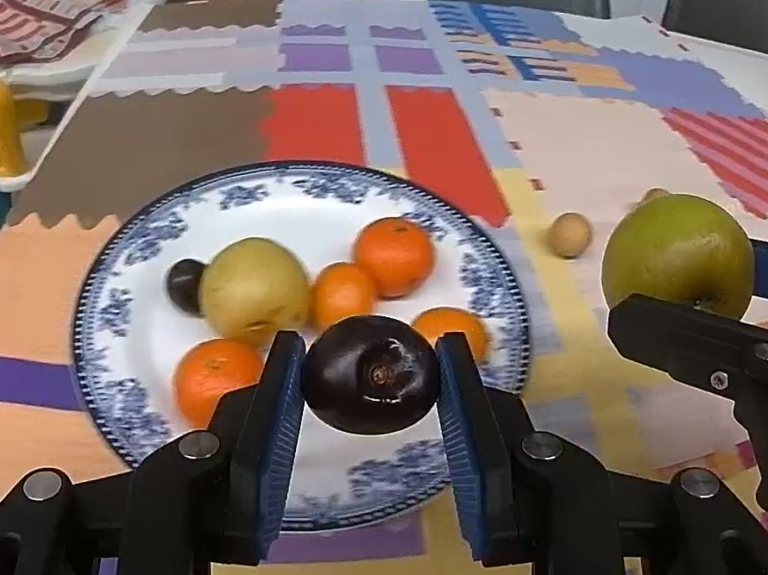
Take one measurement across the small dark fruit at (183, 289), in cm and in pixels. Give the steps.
Actual span ≈ 2.5 cm
Opposite edges: (181, 311), (187, 258)
Span in the image = √((187 − 181)² + (311 − 258)²) = 53 px
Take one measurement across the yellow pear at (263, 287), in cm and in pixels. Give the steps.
Actual span ≈ 4.8 cm
Opposite edges: (203, 319), (303, 267)
Span in the image = √((303 − 203)² + (319 − 267)²) = 113 px
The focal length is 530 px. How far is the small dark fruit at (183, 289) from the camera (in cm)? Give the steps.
Depth = focal length × actual span ÷ span in the image = 530 × 2.5 ÷ 53 = 25.0 cm
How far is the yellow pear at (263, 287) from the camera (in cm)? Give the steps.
Depth = focal length × actual span ÷ span in the image = 530 × 4.8 ÷ 113 = 22.5 cm
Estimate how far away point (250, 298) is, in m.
0.207
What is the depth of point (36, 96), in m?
1.009
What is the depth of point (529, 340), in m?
0.234
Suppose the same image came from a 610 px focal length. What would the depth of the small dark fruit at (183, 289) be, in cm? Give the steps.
Depth = focal length × actual span ÷ span in the image = 610 × 2.5 ÷ 53 = 28.8 cm
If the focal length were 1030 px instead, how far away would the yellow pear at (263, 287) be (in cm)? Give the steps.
Depth = focal length × actual span ÷ span in the image = 1030 × 4.8 ÷ 113 = 43.8 cm
